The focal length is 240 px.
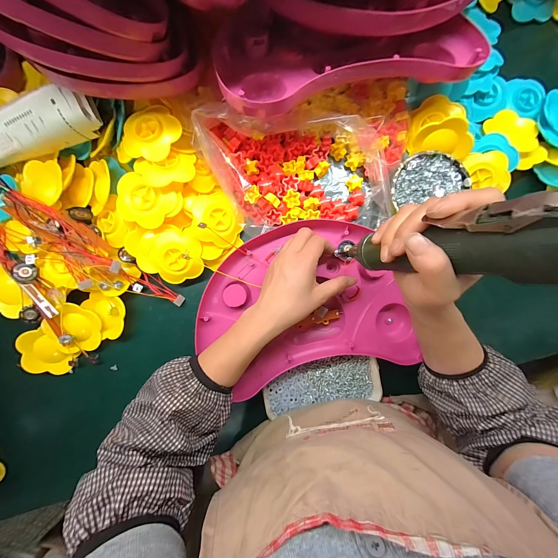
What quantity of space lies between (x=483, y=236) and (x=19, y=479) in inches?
27.04

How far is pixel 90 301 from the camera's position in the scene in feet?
1.239

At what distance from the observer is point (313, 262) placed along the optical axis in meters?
0.290

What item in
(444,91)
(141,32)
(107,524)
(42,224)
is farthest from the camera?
(444,91)

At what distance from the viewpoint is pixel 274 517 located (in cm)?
17.4

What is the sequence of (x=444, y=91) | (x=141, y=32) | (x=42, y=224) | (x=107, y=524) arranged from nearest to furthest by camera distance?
(x=107, y=524)
(x=141, y=32)
(x=42, y=224)
(x=444, y=91)

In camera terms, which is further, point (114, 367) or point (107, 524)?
point (114, 367)

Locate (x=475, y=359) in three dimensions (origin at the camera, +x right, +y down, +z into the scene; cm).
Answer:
(21.3, 8.7, 26.3)

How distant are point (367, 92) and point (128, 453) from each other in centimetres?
55.4

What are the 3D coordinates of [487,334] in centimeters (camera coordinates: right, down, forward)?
(33.8, 8.9, 39.4)

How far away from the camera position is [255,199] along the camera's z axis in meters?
0.368

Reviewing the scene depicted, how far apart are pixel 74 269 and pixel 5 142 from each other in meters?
0.188

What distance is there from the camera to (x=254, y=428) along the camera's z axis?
0.377 meters

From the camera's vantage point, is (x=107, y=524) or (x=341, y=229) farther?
(x=341, y=229)

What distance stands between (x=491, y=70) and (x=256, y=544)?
0.641 metres

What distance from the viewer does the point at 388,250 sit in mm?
213

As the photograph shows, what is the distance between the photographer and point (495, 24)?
0.394 m

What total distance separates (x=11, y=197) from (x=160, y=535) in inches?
17.07

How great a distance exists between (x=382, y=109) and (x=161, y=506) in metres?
0.552

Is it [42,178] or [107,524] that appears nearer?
[107,524]

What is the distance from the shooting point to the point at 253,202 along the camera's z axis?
1.205 feet

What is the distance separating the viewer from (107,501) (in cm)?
20.8

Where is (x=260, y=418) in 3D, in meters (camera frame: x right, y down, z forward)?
(-0.028, 0.215, 0.374)
